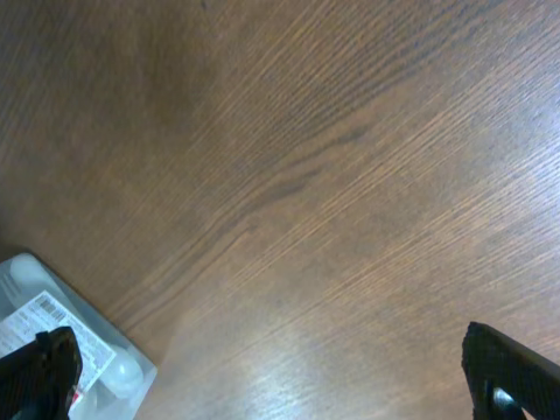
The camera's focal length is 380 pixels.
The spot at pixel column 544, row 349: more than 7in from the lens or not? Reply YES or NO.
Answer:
YES
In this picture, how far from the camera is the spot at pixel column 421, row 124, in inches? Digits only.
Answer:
8.6
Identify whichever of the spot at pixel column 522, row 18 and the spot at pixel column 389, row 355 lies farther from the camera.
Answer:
spot at pixel column 389, row 355
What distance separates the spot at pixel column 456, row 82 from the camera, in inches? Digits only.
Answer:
8.2
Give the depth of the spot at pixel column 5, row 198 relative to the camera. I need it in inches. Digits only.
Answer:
12.3
